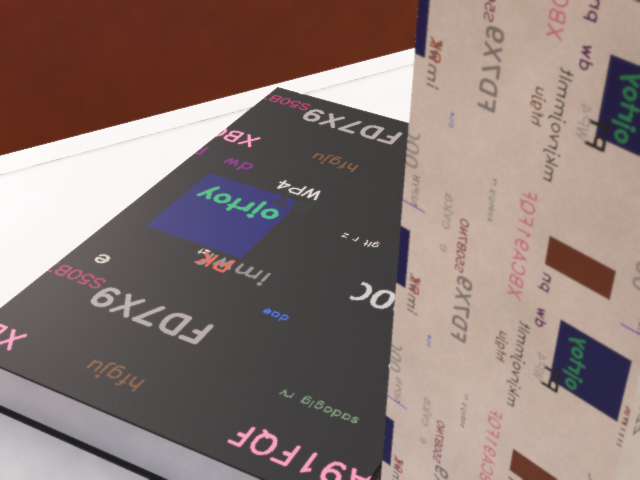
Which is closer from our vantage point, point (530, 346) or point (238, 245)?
point (530, 346)

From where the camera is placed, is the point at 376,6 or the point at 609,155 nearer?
the point at 609,155

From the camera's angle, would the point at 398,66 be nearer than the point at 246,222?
No

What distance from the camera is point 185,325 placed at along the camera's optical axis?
0.356 metres

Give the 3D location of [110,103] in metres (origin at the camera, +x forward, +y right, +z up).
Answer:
(1.109, -0.206, 0.134)

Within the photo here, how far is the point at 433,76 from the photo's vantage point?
0.206 m

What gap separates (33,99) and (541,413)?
0.904m

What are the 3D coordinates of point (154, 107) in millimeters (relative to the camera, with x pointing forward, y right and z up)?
(1146, -168, 135)

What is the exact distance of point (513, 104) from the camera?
194 millimetres

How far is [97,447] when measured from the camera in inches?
13.34

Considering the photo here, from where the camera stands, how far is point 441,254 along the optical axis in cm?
22.3

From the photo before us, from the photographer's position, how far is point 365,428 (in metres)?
0.320

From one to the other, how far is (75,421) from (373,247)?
0.119 metres

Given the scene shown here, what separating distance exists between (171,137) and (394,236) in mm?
139

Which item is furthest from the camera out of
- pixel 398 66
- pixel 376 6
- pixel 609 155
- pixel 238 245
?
pixel 376 6

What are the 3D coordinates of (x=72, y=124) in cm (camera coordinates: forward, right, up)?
(109.3, -24.0, 11.2)

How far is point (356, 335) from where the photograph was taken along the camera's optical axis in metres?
0.354

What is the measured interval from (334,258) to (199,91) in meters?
0.812

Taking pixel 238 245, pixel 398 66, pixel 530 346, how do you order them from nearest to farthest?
pixel 530 346
pixel 238 245
pixel 398 66

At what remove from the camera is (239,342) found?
1.147 ft

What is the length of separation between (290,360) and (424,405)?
0.332ft

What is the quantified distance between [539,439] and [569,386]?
0.017m

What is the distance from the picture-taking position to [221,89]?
1.190 meters
